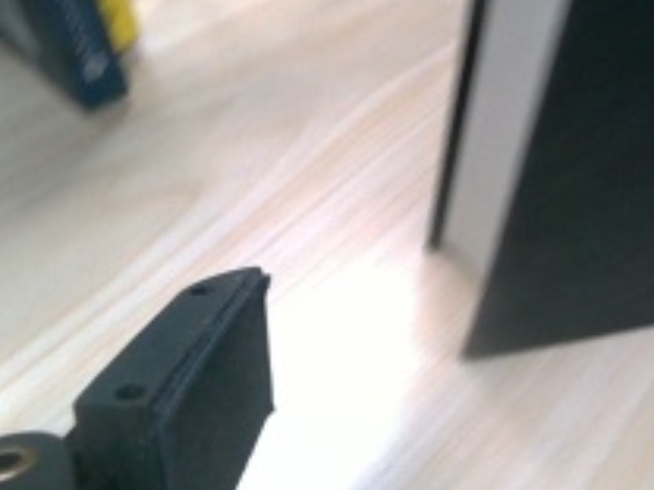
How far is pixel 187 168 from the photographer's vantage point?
20.6cm

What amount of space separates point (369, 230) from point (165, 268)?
55mm

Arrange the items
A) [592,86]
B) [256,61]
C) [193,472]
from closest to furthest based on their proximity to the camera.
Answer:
[193,472]
[592,86]
[256,61]

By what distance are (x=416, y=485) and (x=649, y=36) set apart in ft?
0.34

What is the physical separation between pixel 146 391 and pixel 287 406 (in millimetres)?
94

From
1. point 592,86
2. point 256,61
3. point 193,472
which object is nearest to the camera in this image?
point 193,472

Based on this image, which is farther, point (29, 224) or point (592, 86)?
point (29, 224)

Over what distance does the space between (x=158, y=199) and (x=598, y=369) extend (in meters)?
0.13

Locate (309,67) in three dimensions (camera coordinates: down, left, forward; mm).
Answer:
(-60, 5, 237)

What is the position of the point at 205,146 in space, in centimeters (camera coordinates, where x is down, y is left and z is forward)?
(-2.9, 3.5, 21.1)

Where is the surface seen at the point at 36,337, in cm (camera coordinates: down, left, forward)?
(2.2, 6.7, 17.1)

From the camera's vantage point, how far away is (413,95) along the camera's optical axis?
0.756 feet

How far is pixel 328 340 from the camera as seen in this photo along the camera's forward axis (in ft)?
0.57

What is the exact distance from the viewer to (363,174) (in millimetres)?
207

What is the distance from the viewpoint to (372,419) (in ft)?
0.52

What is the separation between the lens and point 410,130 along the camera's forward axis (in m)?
0.22

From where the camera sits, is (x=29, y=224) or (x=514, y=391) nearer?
(x=514, y=391)

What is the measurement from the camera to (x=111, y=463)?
69 mm

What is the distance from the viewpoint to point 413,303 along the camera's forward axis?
0.590 ft

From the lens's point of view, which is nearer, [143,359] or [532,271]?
[143,359]

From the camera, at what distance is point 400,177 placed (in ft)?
0.68
